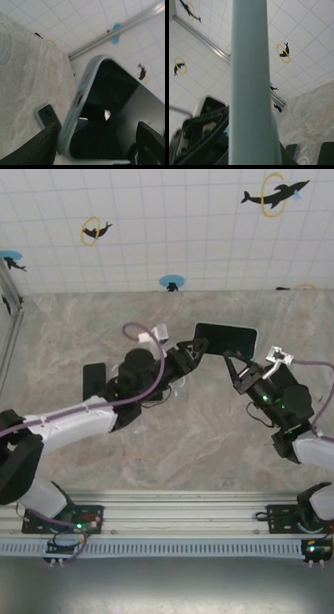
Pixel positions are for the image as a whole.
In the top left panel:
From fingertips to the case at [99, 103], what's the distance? My estimate: 21 mm.
